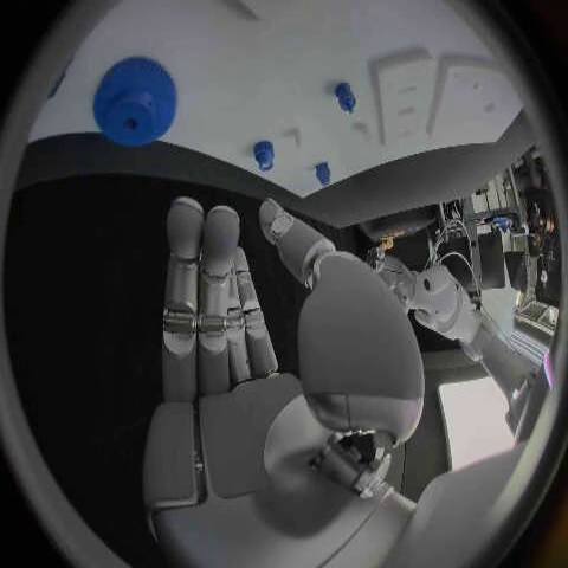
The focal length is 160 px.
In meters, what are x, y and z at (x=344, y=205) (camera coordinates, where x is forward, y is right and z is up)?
(0.404, 0.183, 0.175)

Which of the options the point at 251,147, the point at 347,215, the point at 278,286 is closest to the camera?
the point at 251,147

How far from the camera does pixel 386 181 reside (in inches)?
10.52

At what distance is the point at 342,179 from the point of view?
0.857 ft

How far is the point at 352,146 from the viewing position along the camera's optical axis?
162 mm

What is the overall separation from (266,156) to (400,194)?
1.319 ft

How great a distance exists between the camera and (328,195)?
33.1cm

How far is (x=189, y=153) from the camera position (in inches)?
5.35

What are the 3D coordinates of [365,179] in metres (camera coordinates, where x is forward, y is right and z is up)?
(0.260, 0.167, 0.163)

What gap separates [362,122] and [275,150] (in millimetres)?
102

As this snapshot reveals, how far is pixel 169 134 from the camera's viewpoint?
9.6 centimetres

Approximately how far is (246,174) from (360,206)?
364 mm

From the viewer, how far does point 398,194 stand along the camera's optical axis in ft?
1.110

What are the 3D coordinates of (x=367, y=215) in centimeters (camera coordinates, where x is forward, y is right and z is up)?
(53.6, 33.7, 20.7)

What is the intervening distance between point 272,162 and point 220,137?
58 mm

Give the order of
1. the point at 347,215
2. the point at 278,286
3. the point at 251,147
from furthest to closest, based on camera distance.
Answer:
the point at 278,286 → the point at 347,215 → the point at 251,147

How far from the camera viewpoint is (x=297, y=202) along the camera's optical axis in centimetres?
34.4

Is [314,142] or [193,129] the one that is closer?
[193,129]

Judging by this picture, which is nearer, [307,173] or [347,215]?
[307,173]

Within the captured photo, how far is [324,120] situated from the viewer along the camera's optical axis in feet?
0.401

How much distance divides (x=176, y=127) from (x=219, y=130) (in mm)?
39

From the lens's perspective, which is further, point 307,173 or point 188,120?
point 307,173

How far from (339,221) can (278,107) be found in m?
0.526
